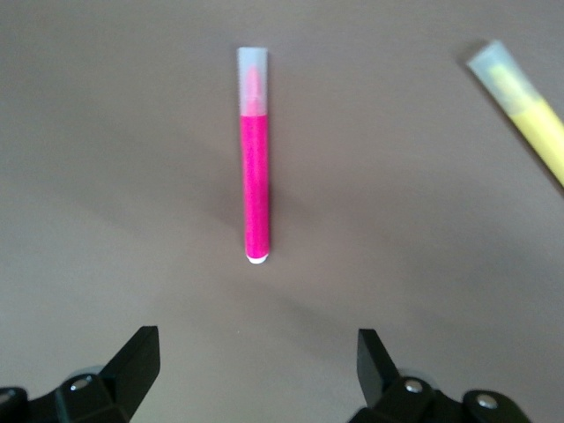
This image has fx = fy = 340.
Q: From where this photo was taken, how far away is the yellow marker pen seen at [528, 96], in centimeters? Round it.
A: 17 cm
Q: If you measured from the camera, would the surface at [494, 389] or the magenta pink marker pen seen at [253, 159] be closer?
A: the magenta pink marker pen seen at [253, 159]
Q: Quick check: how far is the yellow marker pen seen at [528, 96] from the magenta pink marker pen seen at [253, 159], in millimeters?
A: 146 mm
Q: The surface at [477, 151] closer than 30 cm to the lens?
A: yes
